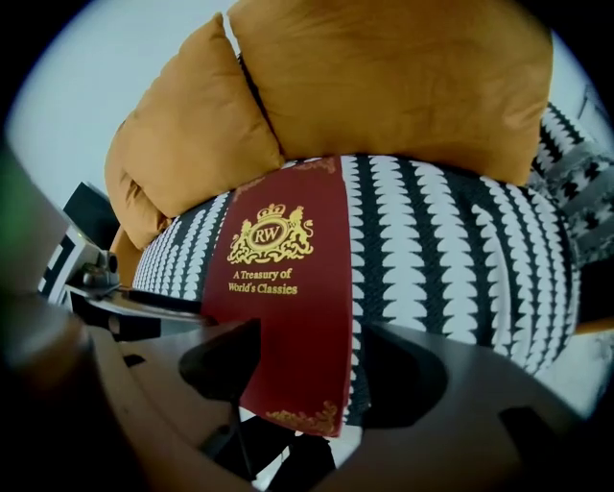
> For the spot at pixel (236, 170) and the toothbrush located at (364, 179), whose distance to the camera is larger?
not in frame
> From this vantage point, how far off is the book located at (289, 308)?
10.6 cm
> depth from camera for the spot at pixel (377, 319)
11.8 cm
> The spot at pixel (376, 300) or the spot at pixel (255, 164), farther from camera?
the spot at pixel (255, 164)
